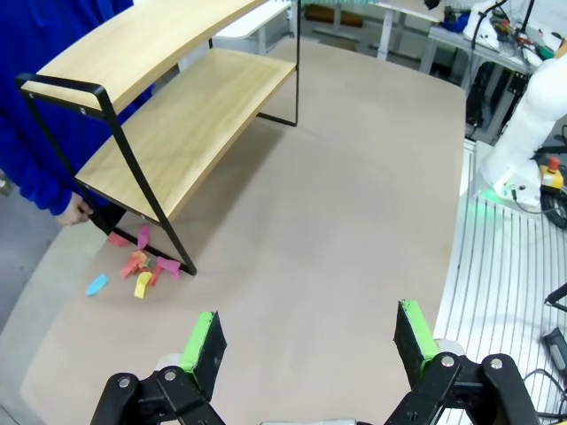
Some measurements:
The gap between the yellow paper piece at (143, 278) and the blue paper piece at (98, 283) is 6.5cm.
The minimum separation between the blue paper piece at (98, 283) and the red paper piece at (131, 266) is 2.9cm.
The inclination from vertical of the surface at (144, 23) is 90°.
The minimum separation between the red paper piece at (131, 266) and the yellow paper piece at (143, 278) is 1.6cm.
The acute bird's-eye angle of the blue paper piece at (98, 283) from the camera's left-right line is 51°.
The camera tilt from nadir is 34°.
